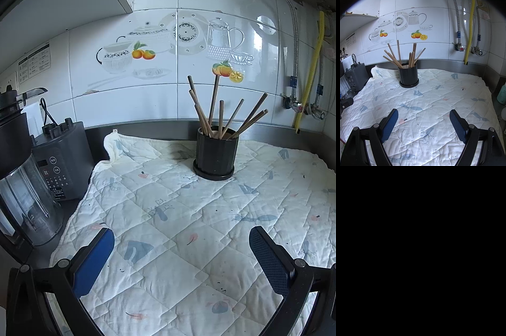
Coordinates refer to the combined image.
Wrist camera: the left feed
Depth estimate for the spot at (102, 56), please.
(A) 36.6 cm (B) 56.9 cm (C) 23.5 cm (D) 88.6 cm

A

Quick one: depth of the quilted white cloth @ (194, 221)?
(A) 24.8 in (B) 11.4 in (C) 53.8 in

B

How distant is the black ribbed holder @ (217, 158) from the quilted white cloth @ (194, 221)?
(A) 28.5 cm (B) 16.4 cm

B

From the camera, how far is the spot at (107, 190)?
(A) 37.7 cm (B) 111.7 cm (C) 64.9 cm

A

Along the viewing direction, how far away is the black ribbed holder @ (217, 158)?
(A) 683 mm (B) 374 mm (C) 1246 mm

B

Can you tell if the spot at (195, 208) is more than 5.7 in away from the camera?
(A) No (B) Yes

B

